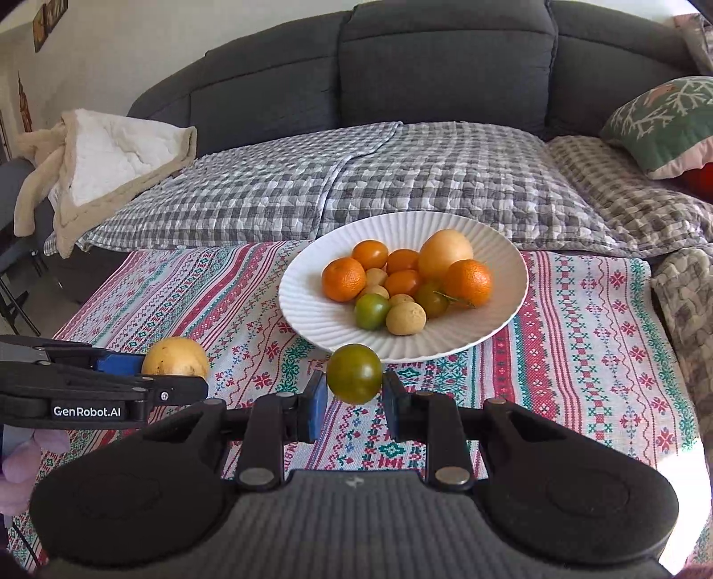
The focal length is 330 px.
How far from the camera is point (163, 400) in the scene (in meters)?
0.144

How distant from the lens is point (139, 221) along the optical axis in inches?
22.50

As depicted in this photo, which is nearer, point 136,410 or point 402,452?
point 136,410

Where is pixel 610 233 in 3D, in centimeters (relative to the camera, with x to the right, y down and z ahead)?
(27.3, -7.3, 26.9)

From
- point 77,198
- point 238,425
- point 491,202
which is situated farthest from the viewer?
point 77,198

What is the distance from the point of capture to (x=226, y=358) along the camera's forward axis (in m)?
0.270

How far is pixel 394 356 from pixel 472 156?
0.380m

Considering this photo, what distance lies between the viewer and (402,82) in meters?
0.691

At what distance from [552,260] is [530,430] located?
250mm

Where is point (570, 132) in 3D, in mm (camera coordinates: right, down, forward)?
(506, -396, 576)

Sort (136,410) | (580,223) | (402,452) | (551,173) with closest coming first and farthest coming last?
(136,410) < (402,452) < (580,223) < (551,173)

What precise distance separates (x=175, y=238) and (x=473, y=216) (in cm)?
46.0

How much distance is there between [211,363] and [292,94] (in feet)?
2.841

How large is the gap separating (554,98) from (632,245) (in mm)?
564

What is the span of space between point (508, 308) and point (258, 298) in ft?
0.776

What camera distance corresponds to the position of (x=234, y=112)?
0.889 metres

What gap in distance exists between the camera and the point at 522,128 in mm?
629

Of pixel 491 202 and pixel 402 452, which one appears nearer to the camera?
pixel 402 452

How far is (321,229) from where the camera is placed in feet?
1.340

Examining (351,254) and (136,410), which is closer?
(136,410)

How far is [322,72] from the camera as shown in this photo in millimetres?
789

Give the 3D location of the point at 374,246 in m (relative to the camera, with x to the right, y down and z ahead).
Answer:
(0.020, -0.052, 0.308)

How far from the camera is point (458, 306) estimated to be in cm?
24.9
